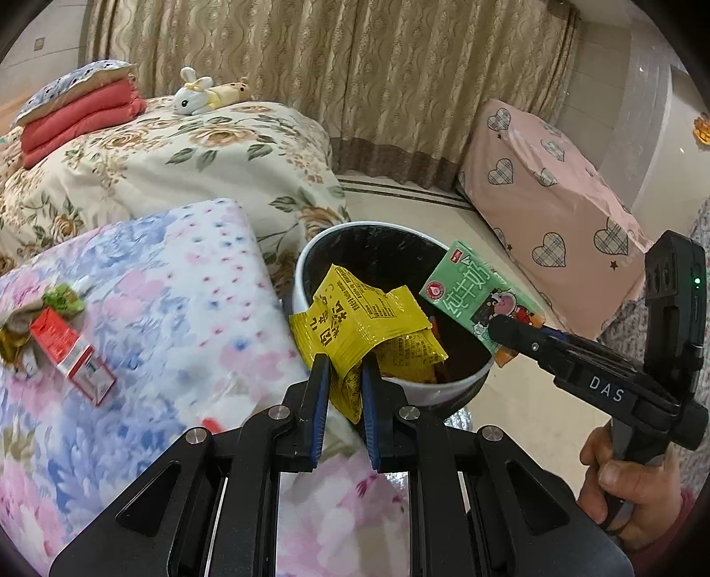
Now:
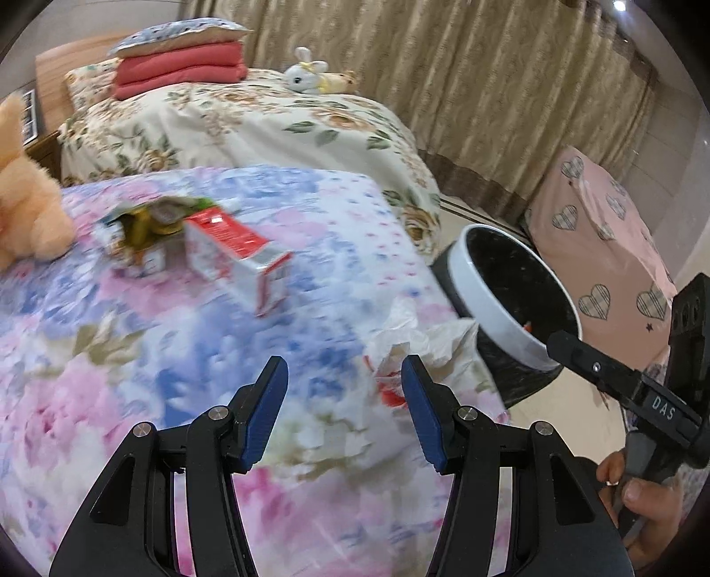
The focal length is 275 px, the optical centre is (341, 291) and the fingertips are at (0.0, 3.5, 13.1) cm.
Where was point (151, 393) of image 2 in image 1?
[48, 480]
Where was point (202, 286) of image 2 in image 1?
[62, 381]
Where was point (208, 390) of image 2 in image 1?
[76, 476]
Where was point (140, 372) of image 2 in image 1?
[39, 463]
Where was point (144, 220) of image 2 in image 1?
[4, 338]
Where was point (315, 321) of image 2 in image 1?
[139, 402]
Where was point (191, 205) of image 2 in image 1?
[40, 307]
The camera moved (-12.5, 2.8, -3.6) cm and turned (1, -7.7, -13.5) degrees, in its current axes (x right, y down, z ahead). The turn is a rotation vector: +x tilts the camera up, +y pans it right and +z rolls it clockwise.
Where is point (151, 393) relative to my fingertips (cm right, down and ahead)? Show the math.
In image 1: (48, 480)
Lens distortion: too large to triangulate
Depth ≈ 13.4 cm
Right of the camera ≈ -12.0 cm
Down from the camera ≈ 6.4 cm
From the fingertips = (right, down, depth) − fingertips = (-12.0, 6.4, 13.4) − (0.0, 3.5, 13.1) = (-12.0, 2.9, 0.3) cm
Between the fingers? no
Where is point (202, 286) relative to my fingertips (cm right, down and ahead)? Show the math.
In image 1: (62, 381)
Lens distortion: too large to triangulate
Depth ≈ 20.0 cm
Right of the camera ≈ -11.1 cm
Down from the camera ≈ -0.4 cm
From the fingertips = (right, down, depth) − fingertips = (-11.1, -0.4, 20.0) − (0.0, 3.5, 13.1) = (-11.1, -3.9, 6.9) cm
Between the fingers? no
